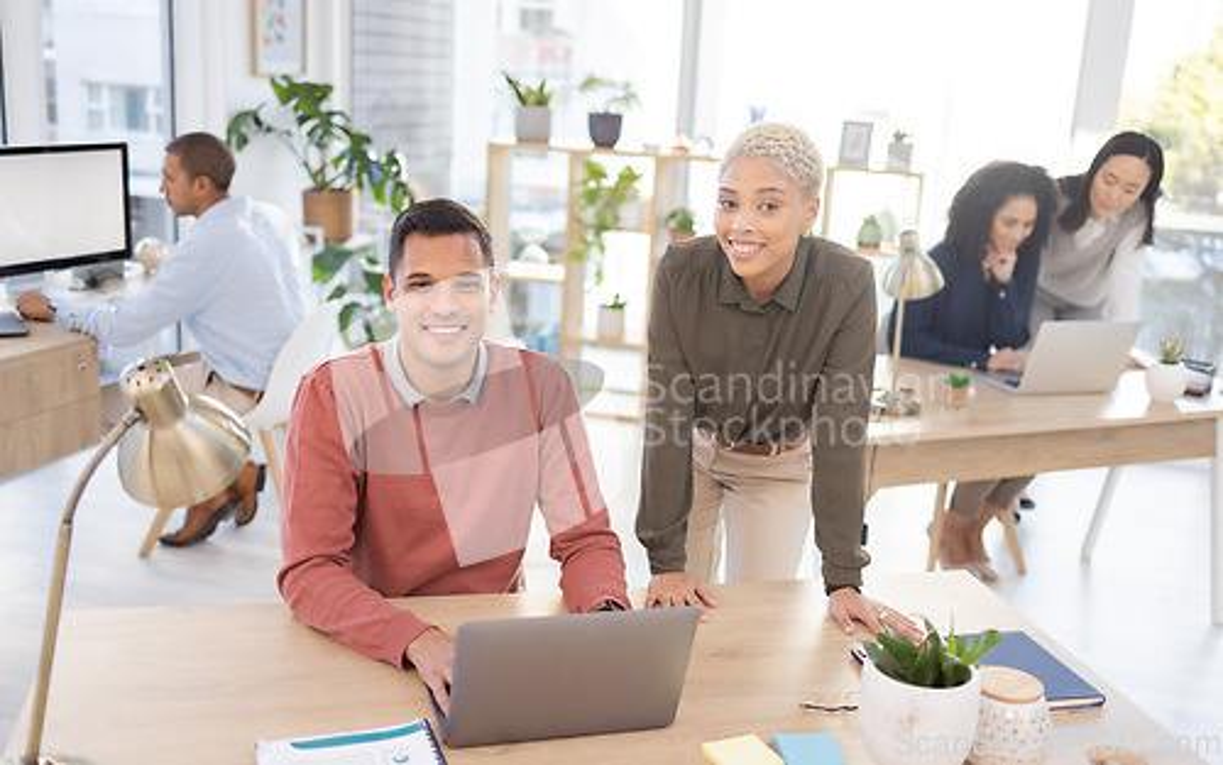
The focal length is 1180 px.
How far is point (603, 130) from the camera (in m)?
4.812
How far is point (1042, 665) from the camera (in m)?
1.611
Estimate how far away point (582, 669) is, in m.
1.346
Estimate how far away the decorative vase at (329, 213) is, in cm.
476.2
